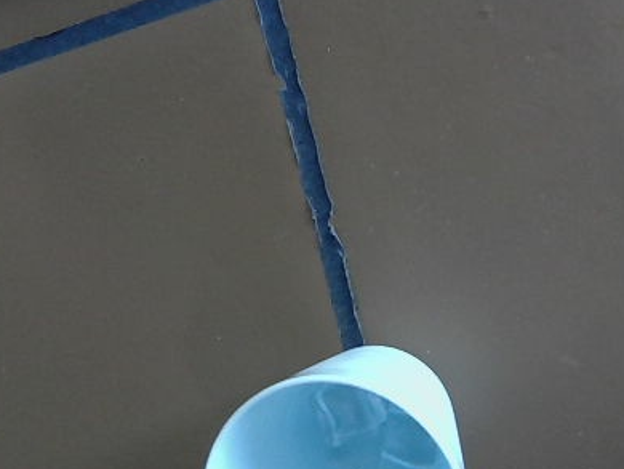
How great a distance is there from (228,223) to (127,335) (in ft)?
0.22

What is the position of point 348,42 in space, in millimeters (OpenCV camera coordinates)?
(14, -73, 279)

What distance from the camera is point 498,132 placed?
0.879ft

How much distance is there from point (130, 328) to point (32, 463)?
78mm

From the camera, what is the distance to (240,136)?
294 millimetres

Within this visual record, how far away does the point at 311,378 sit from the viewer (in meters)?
0.21

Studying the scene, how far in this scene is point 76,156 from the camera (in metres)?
0.31

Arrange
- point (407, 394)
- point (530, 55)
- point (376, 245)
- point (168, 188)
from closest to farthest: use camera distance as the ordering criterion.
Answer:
point (407, 394) → point (530, 55) → point (376, 245) → point (168, 188)

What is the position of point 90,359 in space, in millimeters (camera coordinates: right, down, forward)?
(-94, 53, 320)

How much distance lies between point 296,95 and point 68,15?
105mm

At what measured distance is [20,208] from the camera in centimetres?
32.3

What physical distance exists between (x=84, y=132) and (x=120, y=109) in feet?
0.06

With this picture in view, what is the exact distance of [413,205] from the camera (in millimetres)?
278

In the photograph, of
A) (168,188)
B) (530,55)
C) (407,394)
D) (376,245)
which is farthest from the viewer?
(168,188)

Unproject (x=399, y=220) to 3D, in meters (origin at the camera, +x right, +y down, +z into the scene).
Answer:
(0.033, -0.006, 0.280)

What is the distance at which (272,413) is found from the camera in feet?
0.78

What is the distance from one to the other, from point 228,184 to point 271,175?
0.061ft

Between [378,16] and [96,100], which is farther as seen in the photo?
[96,100]

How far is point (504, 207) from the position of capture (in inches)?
10.62

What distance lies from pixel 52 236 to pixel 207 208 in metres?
0.07

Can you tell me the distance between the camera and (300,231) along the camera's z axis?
291 millimetres

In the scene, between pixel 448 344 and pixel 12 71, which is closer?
pixel 448 344

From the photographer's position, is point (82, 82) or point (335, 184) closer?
point (335, 184)
